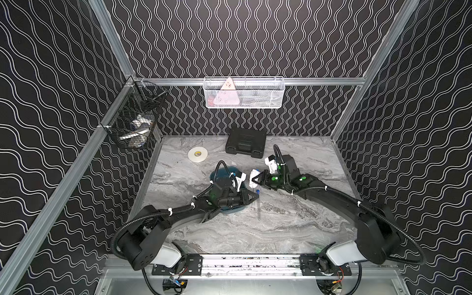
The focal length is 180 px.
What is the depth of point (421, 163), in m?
0.653
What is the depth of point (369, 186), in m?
0.929
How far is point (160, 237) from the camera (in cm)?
44.4
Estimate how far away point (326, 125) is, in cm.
121.2
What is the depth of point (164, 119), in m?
1.167
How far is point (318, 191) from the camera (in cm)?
56.8
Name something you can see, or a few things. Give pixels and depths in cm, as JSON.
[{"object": "white wire basket", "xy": [221, 92], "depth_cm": 91.3}, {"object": "white tape roll", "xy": [197, 154], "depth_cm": 113.6}, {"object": "pink triangular card", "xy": [228, 95], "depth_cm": 88.0}, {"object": "aluminium base rail", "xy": [279, 262], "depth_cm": 77.2}, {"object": "black plastic tool case", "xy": [252, 142], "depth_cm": 113.1}]
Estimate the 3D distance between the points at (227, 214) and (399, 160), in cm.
77.2
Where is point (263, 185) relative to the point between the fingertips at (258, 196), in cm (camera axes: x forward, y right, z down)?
-6.2, 1.6, -5.7
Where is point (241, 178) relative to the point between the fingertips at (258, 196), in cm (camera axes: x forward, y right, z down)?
-2.4, -7.3, -8.1
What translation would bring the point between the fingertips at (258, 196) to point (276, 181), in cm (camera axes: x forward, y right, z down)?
-8.2, 6.4, -7.6
